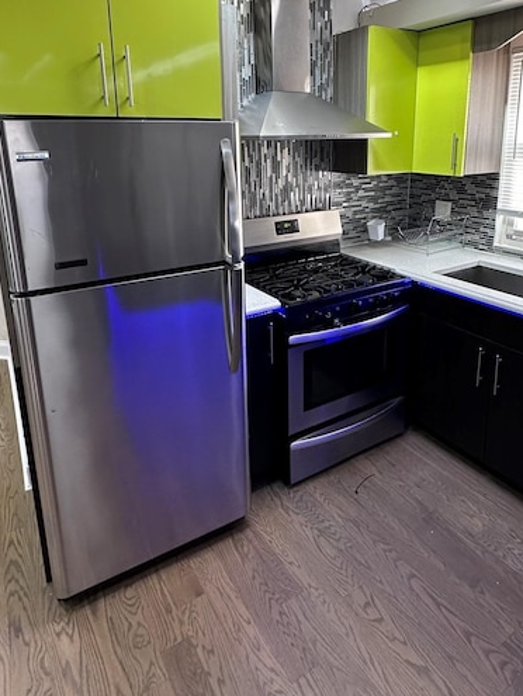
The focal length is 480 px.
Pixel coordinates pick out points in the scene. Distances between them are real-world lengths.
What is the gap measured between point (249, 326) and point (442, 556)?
1152 millimetres

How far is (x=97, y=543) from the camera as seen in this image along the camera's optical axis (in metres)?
1.87

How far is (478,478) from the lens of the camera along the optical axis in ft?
7.81

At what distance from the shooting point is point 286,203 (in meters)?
2.60

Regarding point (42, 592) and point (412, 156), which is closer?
point (42, 592)

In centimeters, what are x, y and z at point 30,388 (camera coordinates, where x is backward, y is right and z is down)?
(-157, -70, 10)

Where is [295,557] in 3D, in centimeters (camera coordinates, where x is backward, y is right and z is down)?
(-207, 14, 77)

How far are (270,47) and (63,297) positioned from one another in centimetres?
159

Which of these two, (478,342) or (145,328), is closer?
(145,328)

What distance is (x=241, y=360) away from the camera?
1.89 meters

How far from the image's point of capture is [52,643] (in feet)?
6.01

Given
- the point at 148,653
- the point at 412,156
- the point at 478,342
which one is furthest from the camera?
the point at 412,156

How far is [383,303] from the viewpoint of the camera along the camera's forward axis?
2286 millimetres

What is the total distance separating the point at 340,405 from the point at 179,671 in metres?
1.13

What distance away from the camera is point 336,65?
2.44 metres

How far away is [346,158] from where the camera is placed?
2.53 metres

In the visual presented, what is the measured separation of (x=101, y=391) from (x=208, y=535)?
85cm

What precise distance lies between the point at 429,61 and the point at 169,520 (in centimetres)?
252

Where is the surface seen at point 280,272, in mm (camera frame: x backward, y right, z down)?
(-2479, 104, -417)

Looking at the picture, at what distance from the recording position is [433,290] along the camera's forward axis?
2290 mm

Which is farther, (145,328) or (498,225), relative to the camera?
(498,225)

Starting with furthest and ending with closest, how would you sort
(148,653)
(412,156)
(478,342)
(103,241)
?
1. (412,156)
2. (478,342)
3. (148,653)
4. (103,241)

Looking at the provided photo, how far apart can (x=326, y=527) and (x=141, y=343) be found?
113cm
